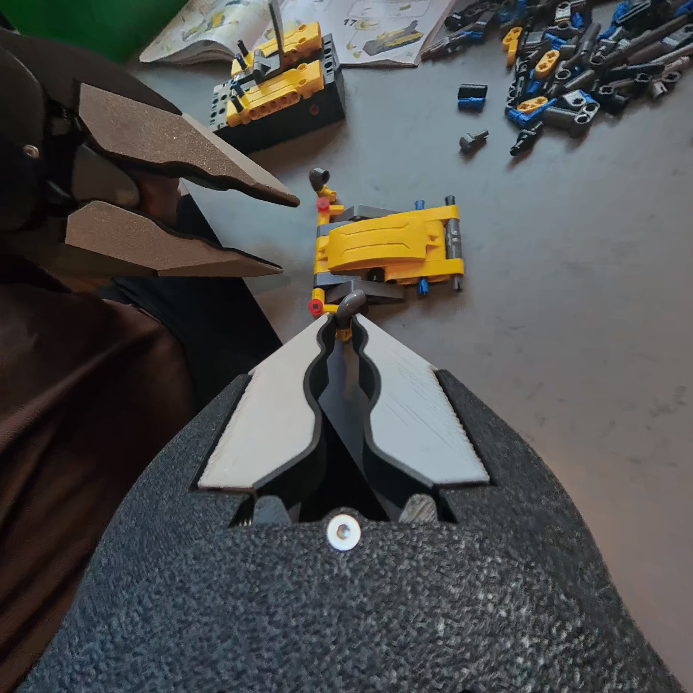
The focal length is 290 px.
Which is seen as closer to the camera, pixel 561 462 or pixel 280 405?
pixel 280 405

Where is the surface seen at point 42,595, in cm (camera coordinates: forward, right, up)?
(16.5, -17.3, -14.2)

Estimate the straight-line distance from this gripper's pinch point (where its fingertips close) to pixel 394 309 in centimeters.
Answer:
2.9

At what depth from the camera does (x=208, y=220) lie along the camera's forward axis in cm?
22.9

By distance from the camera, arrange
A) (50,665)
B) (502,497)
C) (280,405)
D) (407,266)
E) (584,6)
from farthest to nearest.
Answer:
(584,6)
(407,266)
(280,405)
(502,497)
(50,665)

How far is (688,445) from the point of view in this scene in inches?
4.24

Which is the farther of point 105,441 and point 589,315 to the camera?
point 105,441

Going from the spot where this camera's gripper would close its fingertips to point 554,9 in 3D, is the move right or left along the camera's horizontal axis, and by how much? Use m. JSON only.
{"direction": "right", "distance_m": 0.131}

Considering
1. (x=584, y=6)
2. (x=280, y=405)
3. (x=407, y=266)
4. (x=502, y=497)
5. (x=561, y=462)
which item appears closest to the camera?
(x=502, y=497)

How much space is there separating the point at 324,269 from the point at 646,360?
5.91 inches

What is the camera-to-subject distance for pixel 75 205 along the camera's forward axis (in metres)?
0.143

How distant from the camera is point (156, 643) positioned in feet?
0.130

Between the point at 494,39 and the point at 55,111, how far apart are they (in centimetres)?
26.4

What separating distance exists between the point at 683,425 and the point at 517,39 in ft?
0.792

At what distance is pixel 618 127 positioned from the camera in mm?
154

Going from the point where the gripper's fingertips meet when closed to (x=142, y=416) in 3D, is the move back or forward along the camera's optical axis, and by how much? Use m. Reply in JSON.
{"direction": "forward", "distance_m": 0.079}

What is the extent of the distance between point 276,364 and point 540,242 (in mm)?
144

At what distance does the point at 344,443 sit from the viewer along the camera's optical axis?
0.146 metres

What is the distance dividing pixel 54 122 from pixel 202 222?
0.121 m

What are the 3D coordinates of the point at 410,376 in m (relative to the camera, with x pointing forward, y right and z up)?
(0.095, 0.021, -0.010)

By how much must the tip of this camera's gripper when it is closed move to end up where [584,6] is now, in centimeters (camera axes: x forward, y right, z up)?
(2.4, 14.5, 19.3)

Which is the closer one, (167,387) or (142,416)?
(142,416)

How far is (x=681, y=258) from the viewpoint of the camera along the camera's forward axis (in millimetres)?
127

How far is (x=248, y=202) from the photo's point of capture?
223 millimetres

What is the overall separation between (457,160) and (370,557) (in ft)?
0.682

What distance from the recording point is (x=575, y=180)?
152mm

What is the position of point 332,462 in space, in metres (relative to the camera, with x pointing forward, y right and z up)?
(0.148, -0.007, -0.059)
